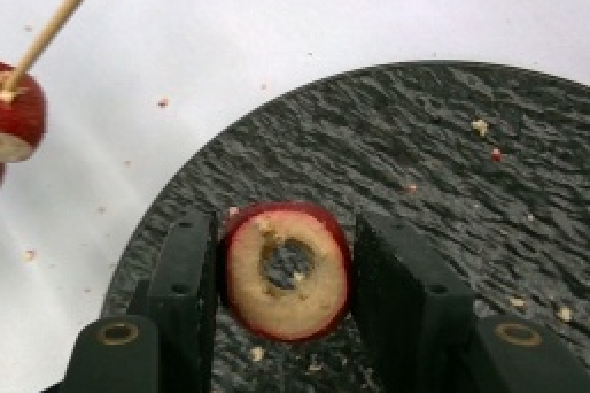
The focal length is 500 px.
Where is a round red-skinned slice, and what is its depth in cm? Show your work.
Pixel: (292, 313)
Endpoints: (286, 203), (286, 341)
Size in the image = 341 - 203 = 138 px
Physical size ≈ 2.3 cm
Distance = focal length · physical size / size in the image = 500 · 2.3 / 138 = 8.3 cm
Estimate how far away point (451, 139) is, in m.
0.165
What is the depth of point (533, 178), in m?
0.154
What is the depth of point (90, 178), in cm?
22.9
